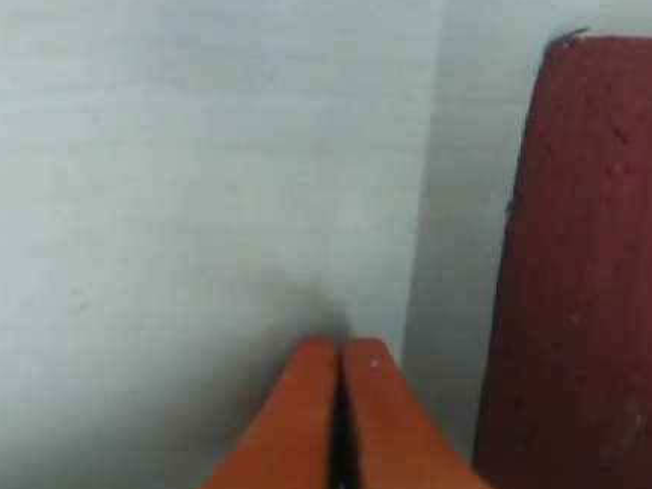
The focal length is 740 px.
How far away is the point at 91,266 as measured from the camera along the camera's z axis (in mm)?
102

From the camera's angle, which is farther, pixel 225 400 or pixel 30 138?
pixel 225 400

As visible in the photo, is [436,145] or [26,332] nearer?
[26,332]

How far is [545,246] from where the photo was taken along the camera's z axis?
0.410 feet

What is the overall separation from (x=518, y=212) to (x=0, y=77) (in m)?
0.085

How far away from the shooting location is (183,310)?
0.110m

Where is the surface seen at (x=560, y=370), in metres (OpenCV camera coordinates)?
(0.038, 0.020, 0.122)

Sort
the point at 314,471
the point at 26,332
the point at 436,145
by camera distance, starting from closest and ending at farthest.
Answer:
1. the point at 314,471
2. the point at 26,332
3. the point at 436,145

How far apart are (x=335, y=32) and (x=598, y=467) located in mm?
76

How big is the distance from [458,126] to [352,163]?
0.021 meters

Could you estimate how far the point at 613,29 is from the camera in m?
0.133

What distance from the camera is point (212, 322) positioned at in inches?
4.45

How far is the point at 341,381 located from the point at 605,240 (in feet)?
0.150

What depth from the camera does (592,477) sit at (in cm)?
11.6

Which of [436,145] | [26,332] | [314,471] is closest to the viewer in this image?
[314,471]

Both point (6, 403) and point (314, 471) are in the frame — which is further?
point (6, 403)

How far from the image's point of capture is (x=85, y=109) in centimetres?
9.6

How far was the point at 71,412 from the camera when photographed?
10.7 cm

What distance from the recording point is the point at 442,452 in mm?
84

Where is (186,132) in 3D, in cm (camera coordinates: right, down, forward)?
(-1.9, -1.6, 10.3)

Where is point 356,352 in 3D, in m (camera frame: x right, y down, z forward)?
(0.005, 0.016, 0.110)

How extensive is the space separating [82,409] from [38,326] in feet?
0.047
